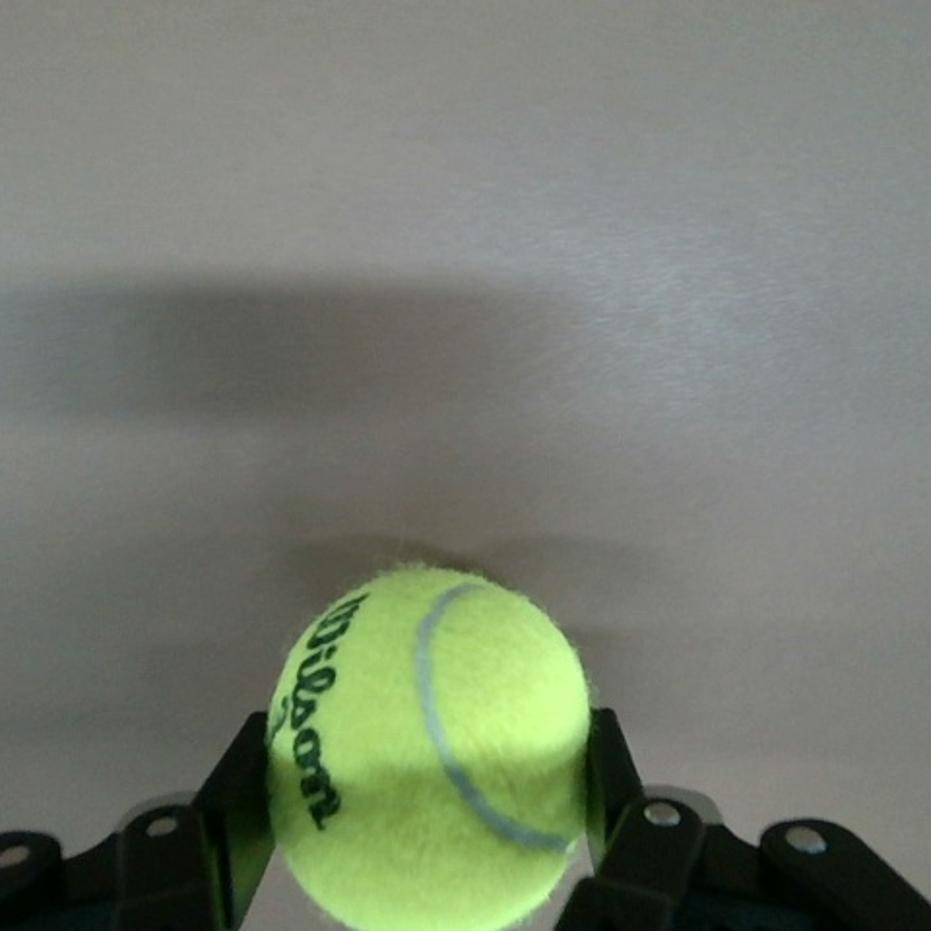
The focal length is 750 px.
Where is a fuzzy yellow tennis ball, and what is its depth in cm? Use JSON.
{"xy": [427, 736], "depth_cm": 12.2}
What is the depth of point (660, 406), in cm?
16.8
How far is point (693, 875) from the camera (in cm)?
10.1
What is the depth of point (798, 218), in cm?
16.2
